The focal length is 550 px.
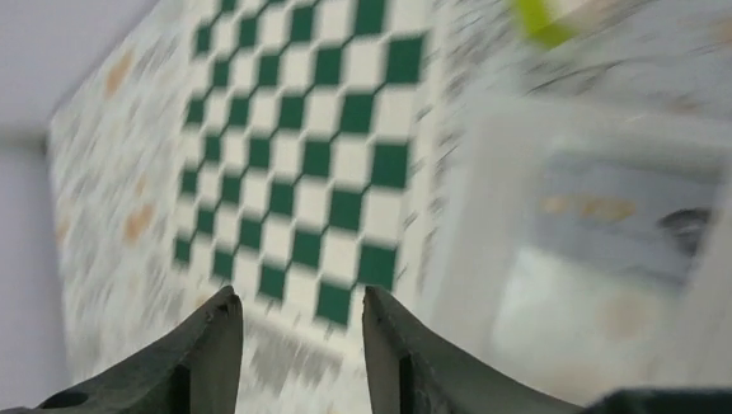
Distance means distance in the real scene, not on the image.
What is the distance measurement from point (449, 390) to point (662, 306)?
0.25 meters

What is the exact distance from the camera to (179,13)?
1.927 feet

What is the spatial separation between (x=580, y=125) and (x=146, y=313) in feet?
1.68

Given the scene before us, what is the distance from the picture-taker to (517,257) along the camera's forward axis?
0.34 metres

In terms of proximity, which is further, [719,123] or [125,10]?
[125,10]

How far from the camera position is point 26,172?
2.879 feet

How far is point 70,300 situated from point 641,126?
30.44 inches

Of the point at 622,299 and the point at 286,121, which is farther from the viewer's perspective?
the point at 286,121

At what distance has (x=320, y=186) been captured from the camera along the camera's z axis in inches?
17.42

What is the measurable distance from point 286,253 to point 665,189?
28.5cm

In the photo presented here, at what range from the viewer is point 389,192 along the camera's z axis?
39.9 cm

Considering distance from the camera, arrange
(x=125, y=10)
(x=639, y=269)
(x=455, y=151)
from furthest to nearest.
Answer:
(x=125, y=10) > (x=455, y=151) > (x=639, y=269)

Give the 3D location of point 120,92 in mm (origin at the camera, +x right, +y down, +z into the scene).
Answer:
(-314, -147, 675)

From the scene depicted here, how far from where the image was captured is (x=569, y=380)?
0.31 metres

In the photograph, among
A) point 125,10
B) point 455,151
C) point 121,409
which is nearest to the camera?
point 121,409

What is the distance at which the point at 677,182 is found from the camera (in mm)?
280

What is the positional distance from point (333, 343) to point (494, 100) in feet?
0.71

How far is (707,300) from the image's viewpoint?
0.888 ft

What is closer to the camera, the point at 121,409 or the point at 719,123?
the point at 121,409

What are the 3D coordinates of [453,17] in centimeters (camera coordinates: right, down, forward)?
(5.5, -12.3, 37.0)

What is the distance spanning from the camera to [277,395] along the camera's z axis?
0.47 metres

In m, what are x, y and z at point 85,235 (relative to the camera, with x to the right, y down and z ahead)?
(-0.398, 0.040, 0.739)

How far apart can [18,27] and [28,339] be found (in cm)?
49.0
